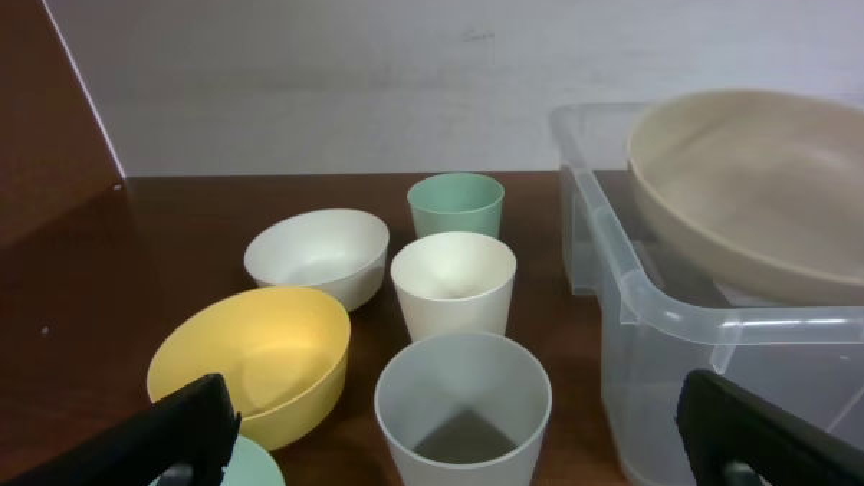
Does the bowl at pixel [266, 338] lie within pixel columns width / 2 to width?
No
If you read the photo like a line of Hebrew text, does the container at pixel [825, 360] come after or before the middle?
Before
